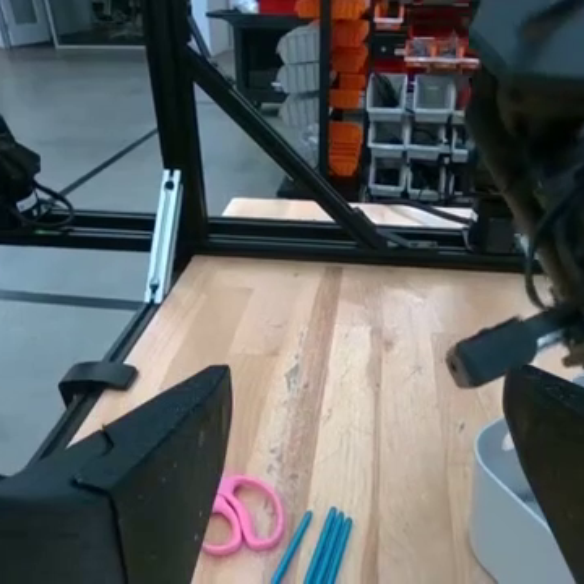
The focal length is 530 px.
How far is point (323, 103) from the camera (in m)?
2.558
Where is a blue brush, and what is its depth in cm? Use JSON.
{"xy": [304, 524], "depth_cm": 33.3}
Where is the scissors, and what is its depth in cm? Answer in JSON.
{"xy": [227, 505], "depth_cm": 34.1}
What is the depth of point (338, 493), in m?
0.353
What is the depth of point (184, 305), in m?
0.548
